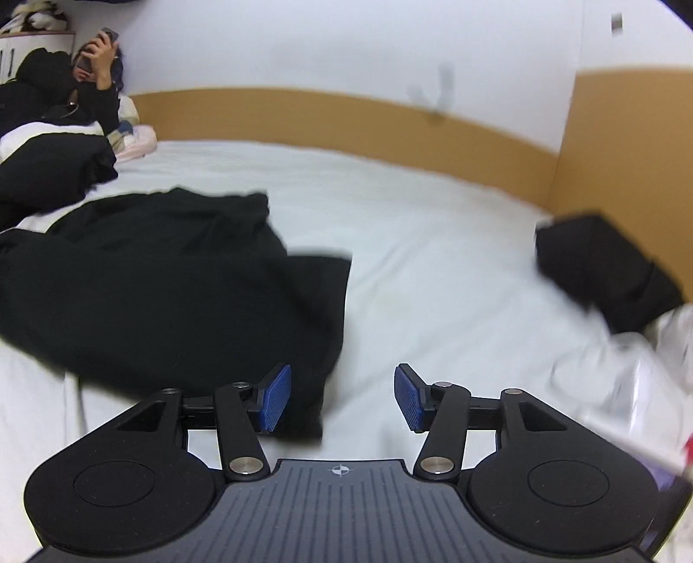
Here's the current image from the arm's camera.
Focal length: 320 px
| distance camera to the spot at pixel x=569, y=122 | 0.700 meters |
| point-to-point distance the spot at pixel x=557, y=427–the spot at pixel x=541, y=270 | 0.353 meters |
| camera depth of the spot at pixel x=557, y=427 | 0.066 meters |
| viewer distance to the spot at pixel x=532, y=529 | 0.035 meters |
| the spot at pixel x=194, y=59 range from camera | 0.812 meters |
